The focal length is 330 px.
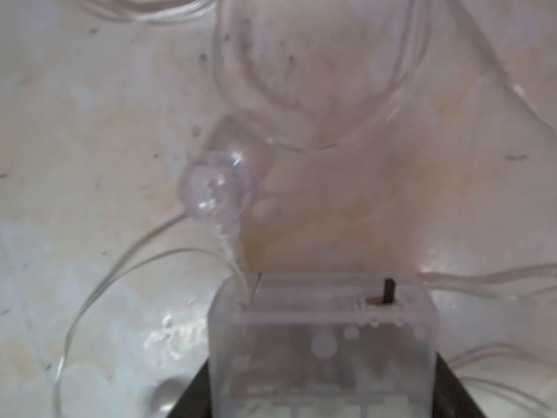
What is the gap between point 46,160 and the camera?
99 millimetres

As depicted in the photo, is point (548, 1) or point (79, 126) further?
point (79, 126)

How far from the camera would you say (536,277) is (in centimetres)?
8.8

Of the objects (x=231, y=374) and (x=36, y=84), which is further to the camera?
(x=36, y=84)

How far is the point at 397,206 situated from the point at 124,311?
3.40 inches

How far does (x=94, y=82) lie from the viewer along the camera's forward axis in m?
0.09

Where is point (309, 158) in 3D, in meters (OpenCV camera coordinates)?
(0.009, -0.013, 0.089)

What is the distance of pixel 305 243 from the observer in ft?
0.31

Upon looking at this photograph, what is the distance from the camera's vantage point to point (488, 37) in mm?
74

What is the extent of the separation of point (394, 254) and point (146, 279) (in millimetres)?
73

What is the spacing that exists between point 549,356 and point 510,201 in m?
0.05

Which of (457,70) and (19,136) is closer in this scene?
(457,70)

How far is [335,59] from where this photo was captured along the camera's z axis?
0.265 feet

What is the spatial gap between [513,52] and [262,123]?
0.214 feet

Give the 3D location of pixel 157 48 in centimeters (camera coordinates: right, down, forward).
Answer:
(-3.0, -3.8, 8.7)

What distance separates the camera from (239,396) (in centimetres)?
7.3

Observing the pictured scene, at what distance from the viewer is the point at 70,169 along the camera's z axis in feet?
0.33
